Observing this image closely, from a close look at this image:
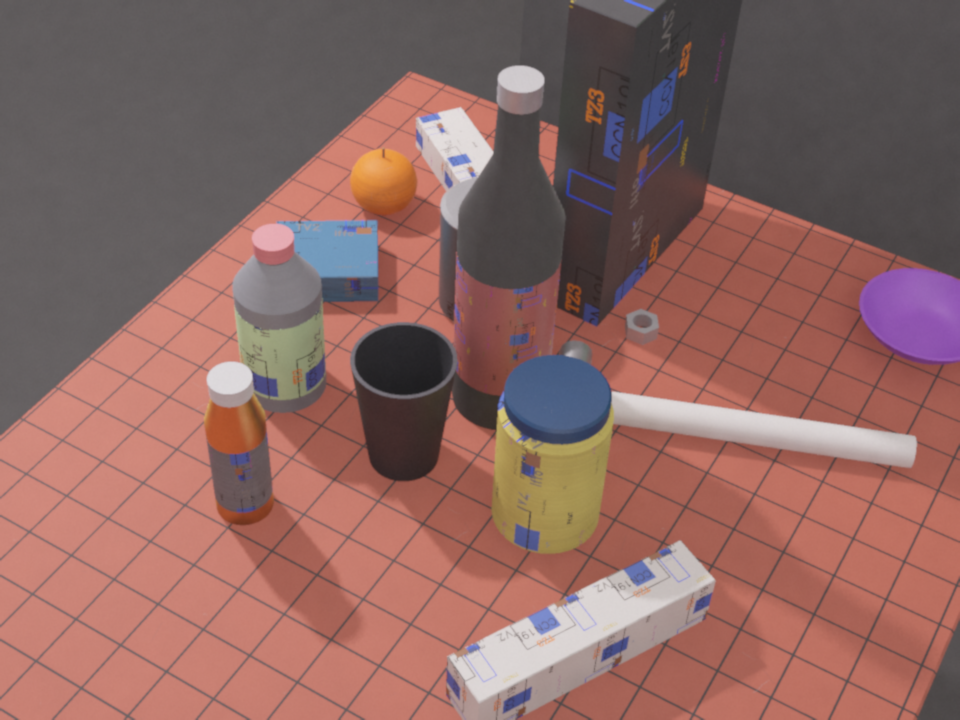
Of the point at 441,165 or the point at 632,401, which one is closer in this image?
the point at 632,401

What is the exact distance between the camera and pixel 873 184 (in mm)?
1581

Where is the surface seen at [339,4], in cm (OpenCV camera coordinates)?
(-27.0, -68.3, 278.6)

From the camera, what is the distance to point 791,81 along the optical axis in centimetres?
155.4

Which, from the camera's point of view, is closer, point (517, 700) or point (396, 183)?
point (517, 700)

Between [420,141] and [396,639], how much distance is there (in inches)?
21.37

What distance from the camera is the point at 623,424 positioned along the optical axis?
1130 millimetres

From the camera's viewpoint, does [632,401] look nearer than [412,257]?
Yes

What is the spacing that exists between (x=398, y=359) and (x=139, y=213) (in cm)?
136.4

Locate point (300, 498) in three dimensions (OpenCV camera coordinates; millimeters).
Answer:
(-133, 103, 1077)

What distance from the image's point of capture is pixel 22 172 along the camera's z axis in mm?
2395

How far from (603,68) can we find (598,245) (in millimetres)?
162

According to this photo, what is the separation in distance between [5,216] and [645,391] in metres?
1.476

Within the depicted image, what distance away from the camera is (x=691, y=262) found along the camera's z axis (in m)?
1.279

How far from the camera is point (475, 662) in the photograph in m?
0.929

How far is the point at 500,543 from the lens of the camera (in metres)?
1.055

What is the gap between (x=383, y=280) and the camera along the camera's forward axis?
4.093 feet
